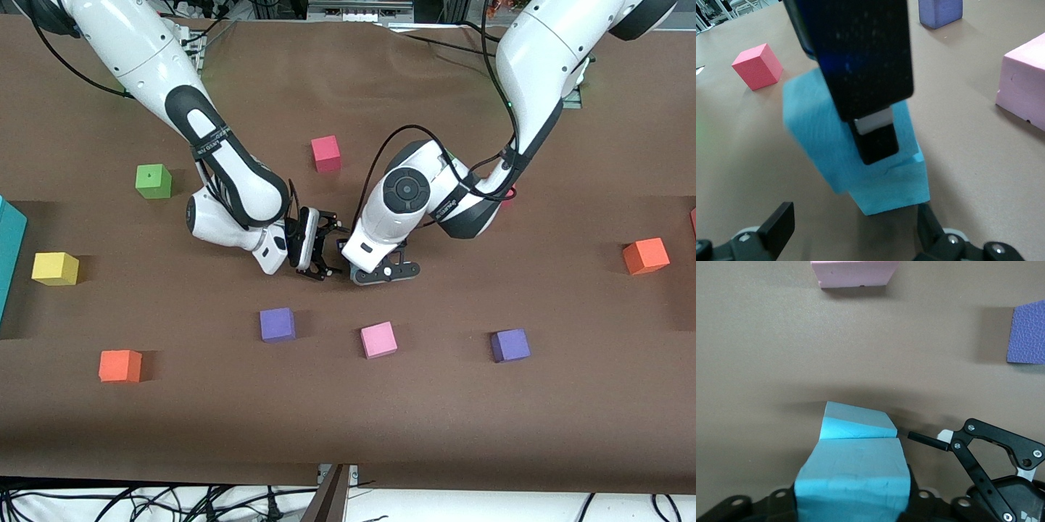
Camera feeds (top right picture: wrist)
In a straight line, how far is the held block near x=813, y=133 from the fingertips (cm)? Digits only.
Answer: 9
